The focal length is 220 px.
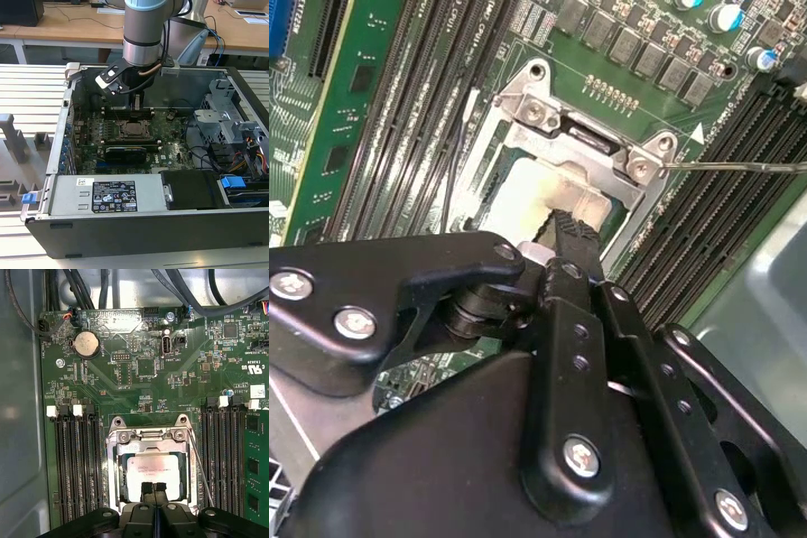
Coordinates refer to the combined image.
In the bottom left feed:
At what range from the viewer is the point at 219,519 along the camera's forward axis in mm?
100

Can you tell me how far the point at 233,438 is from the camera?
18.7 centimetres

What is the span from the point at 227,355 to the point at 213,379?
0.024 m

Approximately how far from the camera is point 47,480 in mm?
194

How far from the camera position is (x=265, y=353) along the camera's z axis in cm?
18.8

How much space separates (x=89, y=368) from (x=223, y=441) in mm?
130

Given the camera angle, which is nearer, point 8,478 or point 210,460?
point 8,478

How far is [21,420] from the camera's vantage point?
161mm

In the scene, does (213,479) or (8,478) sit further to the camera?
(213,479)

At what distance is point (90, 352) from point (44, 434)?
0.080 metres

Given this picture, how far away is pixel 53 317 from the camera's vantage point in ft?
0.624

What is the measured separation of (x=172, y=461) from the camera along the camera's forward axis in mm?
183

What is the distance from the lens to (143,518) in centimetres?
10.1

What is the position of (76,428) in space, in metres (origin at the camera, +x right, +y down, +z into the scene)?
(-0.049, 0.022, 0.189)

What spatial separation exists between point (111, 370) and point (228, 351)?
10.2 centimetres

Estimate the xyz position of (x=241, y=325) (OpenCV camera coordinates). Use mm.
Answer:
(93, -68, 189)
